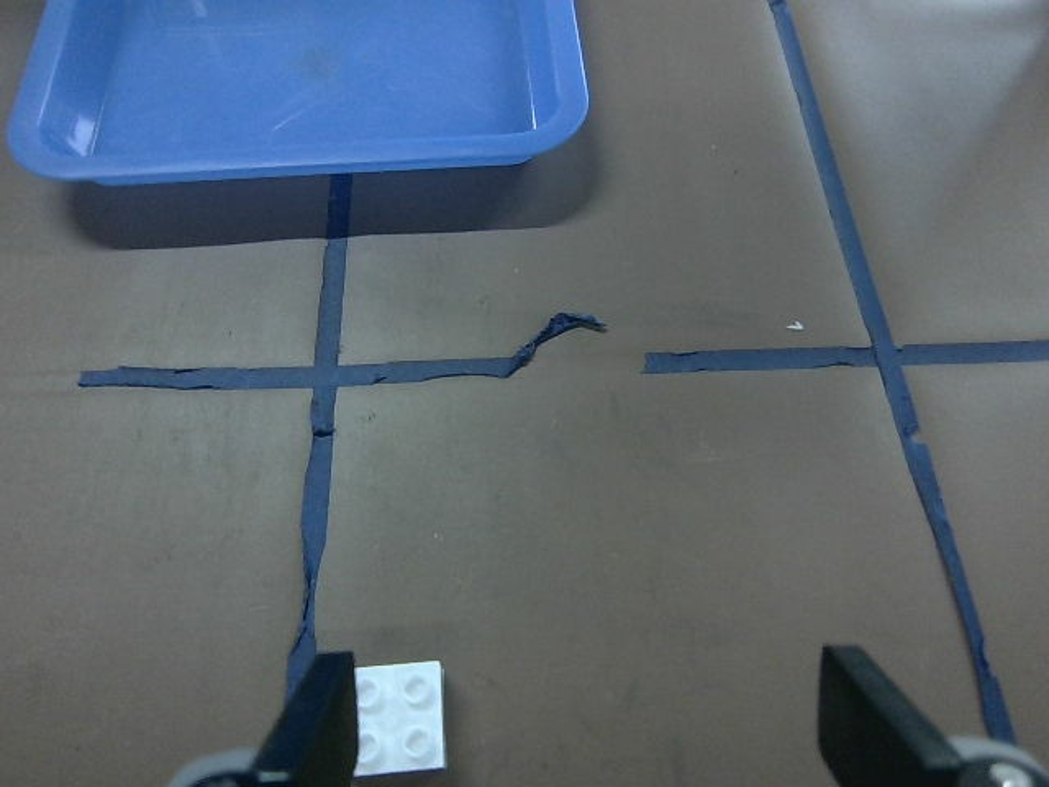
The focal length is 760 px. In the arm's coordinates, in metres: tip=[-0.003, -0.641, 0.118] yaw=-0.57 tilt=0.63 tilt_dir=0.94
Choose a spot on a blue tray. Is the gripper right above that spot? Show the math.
Blue tray: pixel (143, 90)
Going straight down, the gripper lands at: (555, 728)
Gap right in the picture ≈ -0.202 m
Gap up in the picture ≈ 0.305 m
Picture right, in the arm's axes = (cos(yaw), sin(yaw)) = (cos(-0.57), sin(-0.57)) = (0.842, -0.540)
Picture up, in the arm's axes = (-sin(yaw), cos(yaw)) = (0.540, 0.842)
Move = gap right * picture right + gap up * picture up = -0.202 * (0.842, -0.540) + 0.305 * (0.540, 0.842) = (-0.005, 0.366) m
Goal = tip + move = (-0.003, -0.641) + (-0.005, 0.366) = (-0.008, -0.275) m
Length of the move = sqrt((-0.005)^2 + 0.366^2) = 0.366 m
Lined up (within 0.02 m)? 0.366 >= 0.02, so no
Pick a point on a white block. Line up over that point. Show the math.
White block: pixel (399, 696)
Going straight down, the gripper lands at: (555, 728)
Gap right in the picture ≈ -0.050 m
Gap up in the picture ≈ 0.008 m
Picture right, in the arm's axes = (cos(yaw), sin(yaw)) = (cos(-0.57), sin(-0.57)) = (0.842, -0.540)
Picture up, in the arm's axes = (-sin(yaw), cos(yaw)) = (0.540, 0.842)
Move = gap right * picture right + gap up * picture up = -0.050 * (0.842, -0.540) + 0.008 * (0.540, 0.842) = (-0.038, 0.034) m
Goal = tip + move = (-0.003, -0.641) + (-0.038, 0.034) = (-0.041, -0.607) m
Length of the move = sqrt((-0.038)^2 + 0.034^2) = 0.051 m
Lined up to begin with (within 0.02 m)? 0.051 >= 0.02, so no
